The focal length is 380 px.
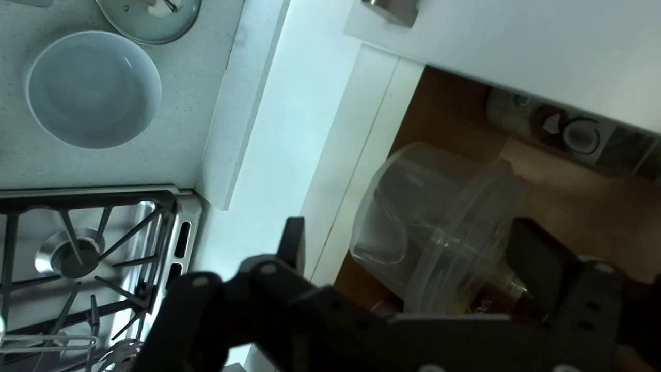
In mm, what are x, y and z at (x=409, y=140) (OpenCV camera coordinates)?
(54, -33, 266)

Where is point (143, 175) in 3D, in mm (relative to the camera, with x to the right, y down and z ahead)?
(-372, -23, 742)

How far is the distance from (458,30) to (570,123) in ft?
0.526

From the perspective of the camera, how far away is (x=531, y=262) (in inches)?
5.54

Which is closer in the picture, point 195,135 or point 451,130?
point 451,130

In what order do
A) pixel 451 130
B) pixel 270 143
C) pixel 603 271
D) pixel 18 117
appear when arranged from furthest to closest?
1. pixel 270 143
2. pixel 18 117
3. pixel 451 130
4. pixel 603 271

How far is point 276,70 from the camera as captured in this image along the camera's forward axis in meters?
0.715

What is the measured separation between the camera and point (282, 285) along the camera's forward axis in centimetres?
10.6

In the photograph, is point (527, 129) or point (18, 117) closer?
point (527, 129)

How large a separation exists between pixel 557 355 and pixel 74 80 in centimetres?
69.2

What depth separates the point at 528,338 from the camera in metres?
0.088

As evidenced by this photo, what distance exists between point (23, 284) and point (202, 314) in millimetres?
747

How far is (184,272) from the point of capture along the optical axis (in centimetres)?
85.5

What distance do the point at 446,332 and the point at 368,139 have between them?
18.3 centimetres

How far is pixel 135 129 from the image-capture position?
0.631m

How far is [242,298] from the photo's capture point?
0.111m

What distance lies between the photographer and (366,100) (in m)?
0.259

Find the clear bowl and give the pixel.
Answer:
(398,206)
